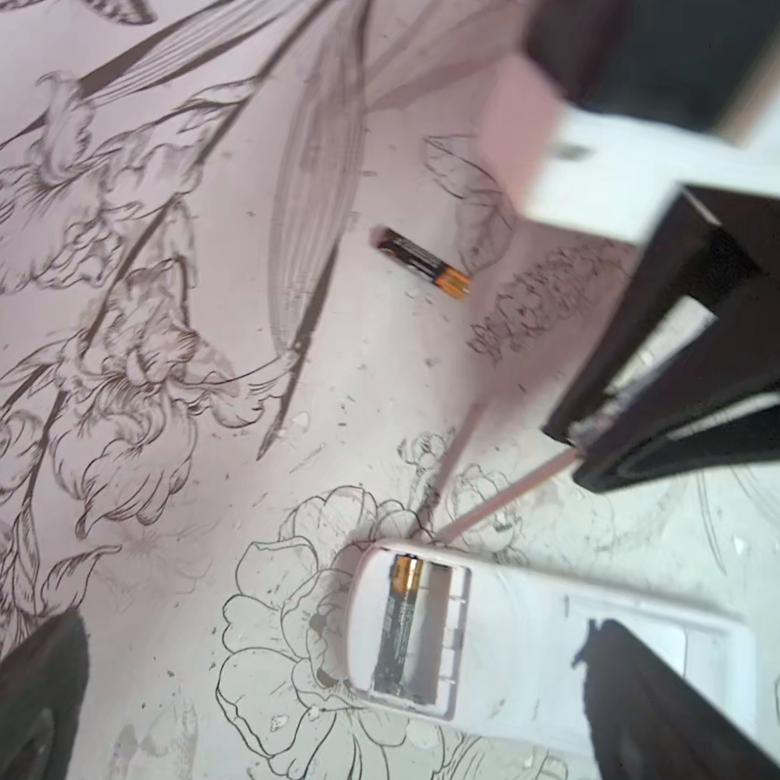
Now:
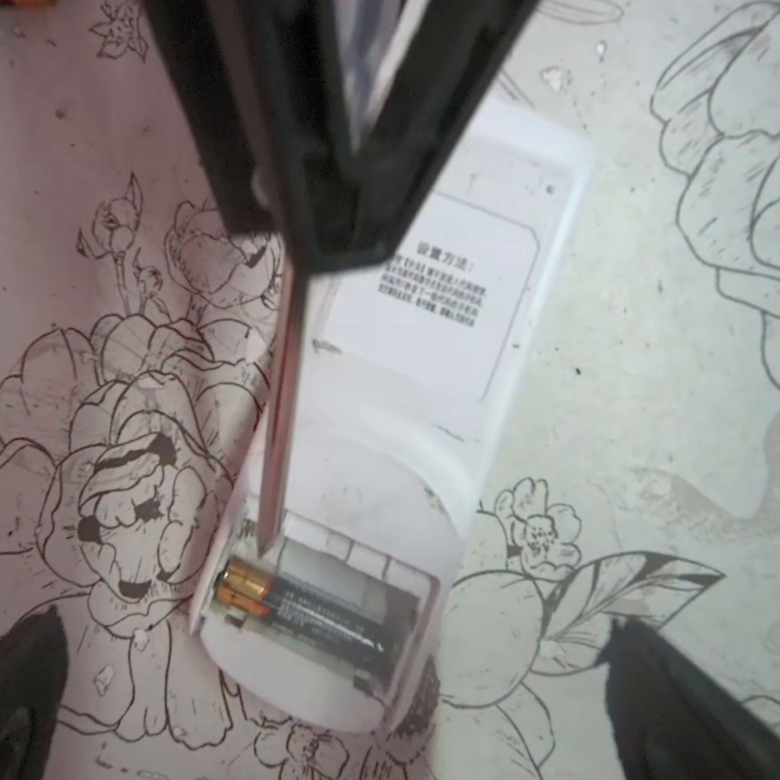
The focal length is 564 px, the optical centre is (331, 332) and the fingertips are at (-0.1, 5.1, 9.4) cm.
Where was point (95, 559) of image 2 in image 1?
[312, 643]
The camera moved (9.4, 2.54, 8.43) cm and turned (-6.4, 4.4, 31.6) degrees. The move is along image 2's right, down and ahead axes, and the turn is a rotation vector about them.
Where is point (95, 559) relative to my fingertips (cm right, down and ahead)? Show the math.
Match in image 1: (312, 643)
Lens distortion: small
Without the rotation = (312, 643) rotated by (6.4, -4.4, -31.6) degrees = (413, 544)
Disparity in x = 413 - 95 = 318 px
Pixels from centre = 413 - 331 = 82 px
Depth = (focal length · move right - pixels from centre · move ahead) / disparity = (564 · 9.4 - 82 · 8.43) / 318 = (5301.6 - 691.26) / 318 = 4610.34 / 318 = 14.5 cm
Right of the camera ≈ -6.1 cm
Down from the camera ≈ 5.5 cm
From the fingertips = (right, down, depth) - fingertips = (-6.1, 5.5, 14.5) - (-0.1, 5.1, 9.4) = (-6.0, 0.4, 5.1) cm
Is that point where the fingertips would close? no
